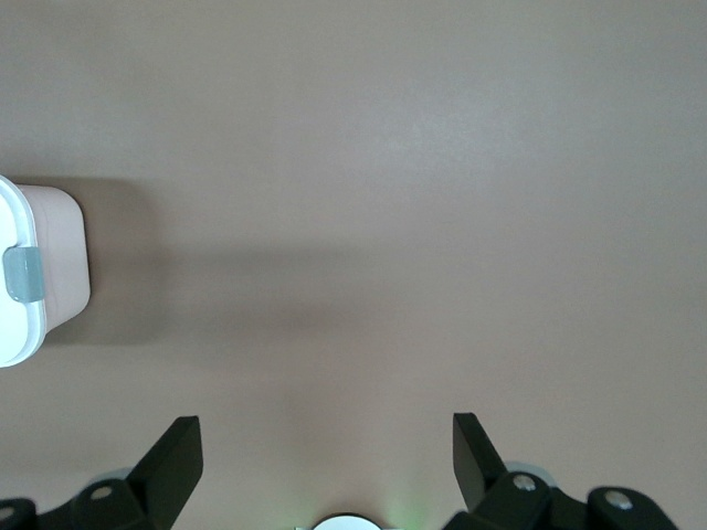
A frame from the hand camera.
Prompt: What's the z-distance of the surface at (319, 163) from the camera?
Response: 60.5 cm

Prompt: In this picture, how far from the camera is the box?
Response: 50.8 cm

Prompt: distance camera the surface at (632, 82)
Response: 56.9 cm

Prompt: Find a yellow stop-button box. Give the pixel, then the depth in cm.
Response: I don't see the yellow stop-button box anywhere in the frame.

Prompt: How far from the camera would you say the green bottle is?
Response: I can't answer that: there isn't a green bottle in the photo.

